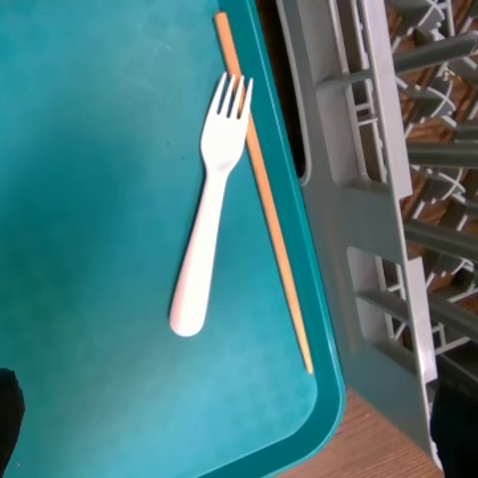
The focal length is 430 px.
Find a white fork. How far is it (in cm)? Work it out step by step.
Location: (225, 128)
Edges: (178, 333), (233, 95)
Size in pixels = sqrt((233 - 178)^2 + (333 - 95)^2) = 244 px
Real size: about 14.9 cm
Distance = focal length * real size / size in pixels = 430 * 14.9 / 244 = 26.3 cm
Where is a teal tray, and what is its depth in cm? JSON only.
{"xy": [4, 113], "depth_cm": 22.9}
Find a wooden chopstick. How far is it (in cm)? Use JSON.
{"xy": [222, 24], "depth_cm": 24.2}
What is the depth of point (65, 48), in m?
0.230
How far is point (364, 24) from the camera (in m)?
0.164
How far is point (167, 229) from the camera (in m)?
0.264
